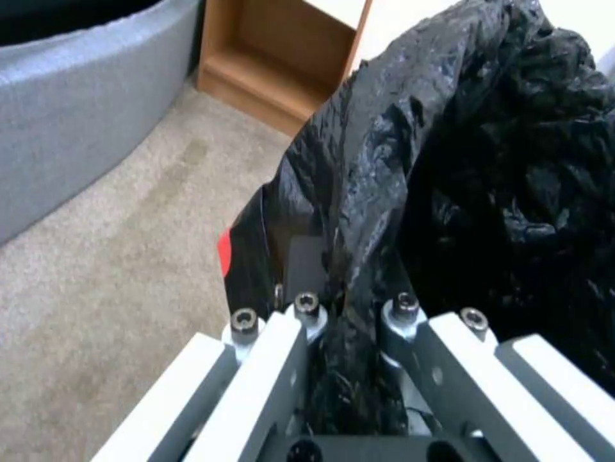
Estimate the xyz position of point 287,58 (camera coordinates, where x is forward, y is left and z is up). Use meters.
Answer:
(1.109, 0.070, 0.457)

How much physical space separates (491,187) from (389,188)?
11.0cm

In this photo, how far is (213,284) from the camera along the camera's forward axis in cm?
52.0

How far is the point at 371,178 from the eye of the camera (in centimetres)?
10.9

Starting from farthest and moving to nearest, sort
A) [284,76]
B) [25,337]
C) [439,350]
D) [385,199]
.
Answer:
1. [284,76]
2. [25,337]
3. [385,199]
4. [439,350]

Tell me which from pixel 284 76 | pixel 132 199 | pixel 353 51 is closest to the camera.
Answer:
pixel 132 199

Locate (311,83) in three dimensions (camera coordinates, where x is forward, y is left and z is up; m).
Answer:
(1.059, -0.011, 0.372)

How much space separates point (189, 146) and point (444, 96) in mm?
693

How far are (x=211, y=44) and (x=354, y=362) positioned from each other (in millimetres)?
938

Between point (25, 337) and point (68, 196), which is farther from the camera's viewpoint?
point (68, 196)

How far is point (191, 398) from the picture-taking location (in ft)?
0.23

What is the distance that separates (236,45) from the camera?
103.8cm

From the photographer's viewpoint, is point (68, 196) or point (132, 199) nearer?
point (68, 196)

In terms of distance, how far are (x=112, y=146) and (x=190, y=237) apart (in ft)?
0.62

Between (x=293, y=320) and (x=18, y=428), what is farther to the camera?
(x=18, y=428)

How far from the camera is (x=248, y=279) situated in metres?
0.15

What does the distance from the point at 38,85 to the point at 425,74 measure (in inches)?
18.46

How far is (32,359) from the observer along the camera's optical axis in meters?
0.36

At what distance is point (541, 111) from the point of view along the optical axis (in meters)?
0.17

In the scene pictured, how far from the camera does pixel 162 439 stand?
0.06 m

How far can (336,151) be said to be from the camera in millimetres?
127

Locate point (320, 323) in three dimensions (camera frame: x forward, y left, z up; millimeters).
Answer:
(98, -4, -22)

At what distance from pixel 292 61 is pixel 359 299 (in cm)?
111.9
